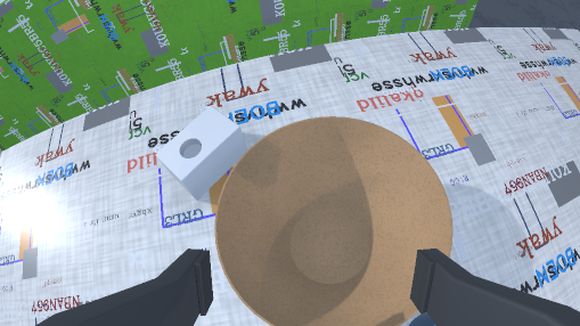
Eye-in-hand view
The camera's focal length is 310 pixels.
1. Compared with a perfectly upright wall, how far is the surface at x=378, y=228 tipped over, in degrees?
about 38°
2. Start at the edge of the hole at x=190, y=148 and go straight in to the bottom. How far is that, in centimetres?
about 0.8 cm
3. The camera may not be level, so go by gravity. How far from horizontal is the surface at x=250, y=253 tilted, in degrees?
about 57°
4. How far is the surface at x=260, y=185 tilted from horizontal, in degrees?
about 58°
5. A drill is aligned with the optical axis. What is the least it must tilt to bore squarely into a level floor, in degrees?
about 30°
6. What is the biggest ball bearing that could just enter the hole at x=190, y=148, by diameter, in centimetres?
about 1.9 cm
